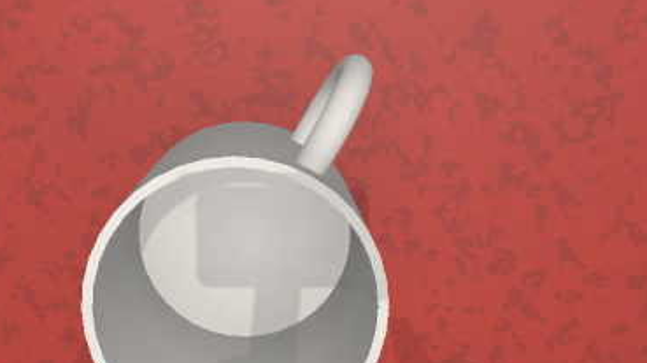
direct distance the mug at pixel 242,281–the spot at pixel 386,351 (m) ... 0.065
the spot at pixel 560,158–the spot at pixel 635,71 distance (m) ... 0.043
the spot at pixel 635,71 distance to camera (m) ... 0.348
